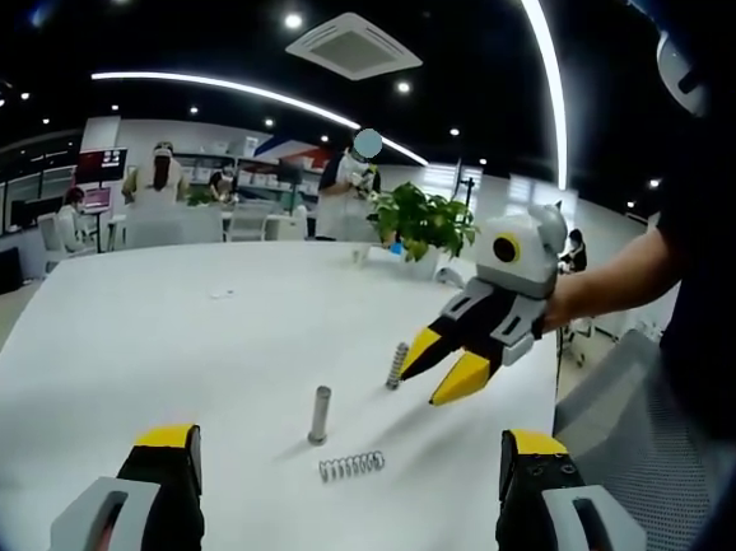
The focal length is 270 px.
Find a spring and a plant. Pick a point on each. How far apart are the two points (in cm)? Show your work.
Spring: pixel (346, 467), depth ≈ 19.3 cm
Plant: pixel (427, 220), depth ≈ 84.5 cm
Difference in the image plane ≈ 47.9 cm
Depth difference = 84.5 − 19.3 = 65.2 cm
Straight-line distance = √(difference in the image plane² + depth difference²) = √(47.9² + 65.2²) = 80.9 cm
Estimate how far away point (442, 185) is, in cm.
480.4
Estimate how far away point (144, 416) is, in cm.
17.8
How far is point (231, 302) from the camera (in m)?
0.47
